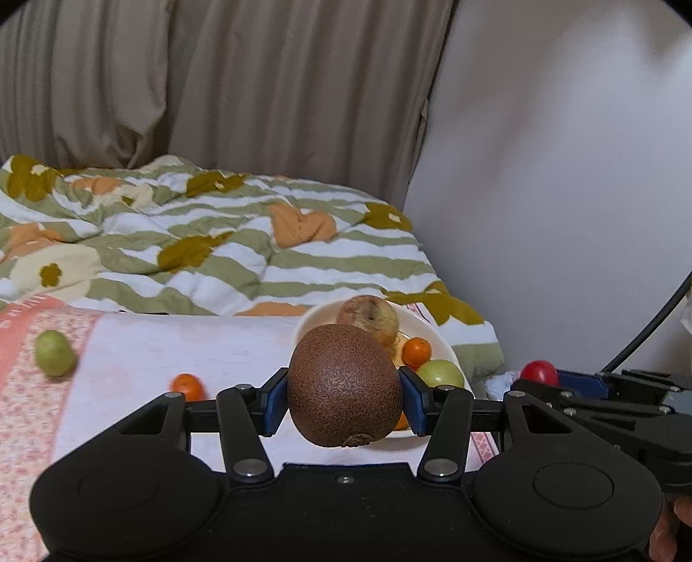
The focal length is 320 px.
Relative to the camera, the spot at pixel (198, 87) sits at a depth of 98.8 cm.
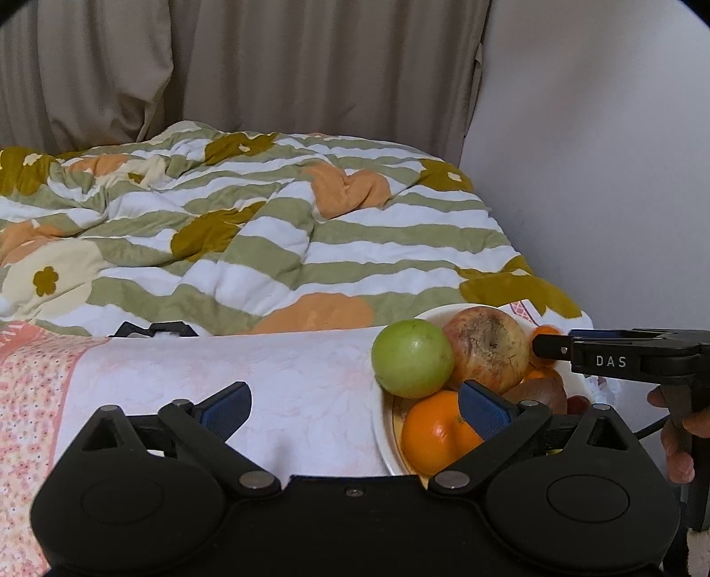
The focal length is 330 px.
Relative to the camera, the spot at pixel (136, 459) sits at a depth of 5.9 cm.
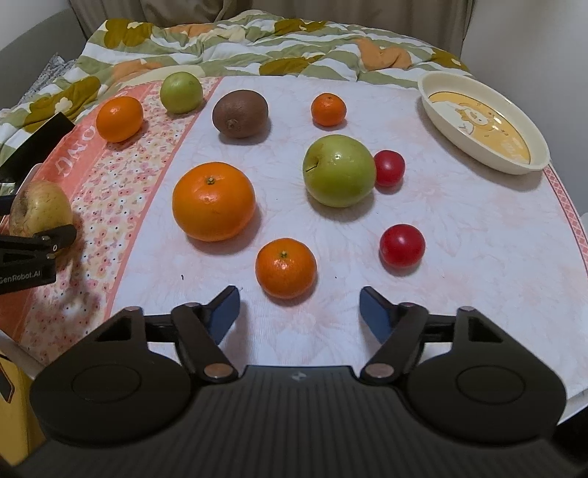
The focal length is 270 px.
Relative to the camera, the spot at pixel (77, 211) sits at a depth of 21.1 cm.
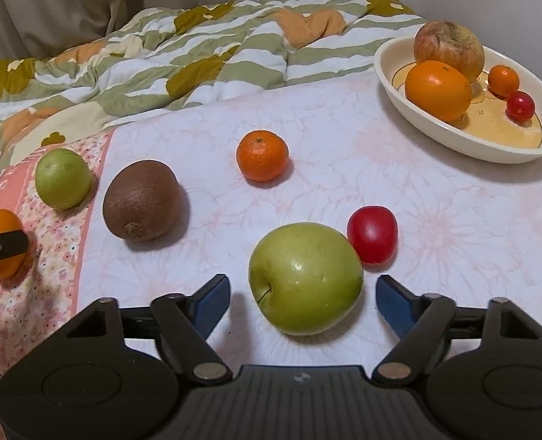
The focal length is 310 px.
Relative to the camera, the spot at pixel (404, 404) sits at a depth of 4.6 cm.
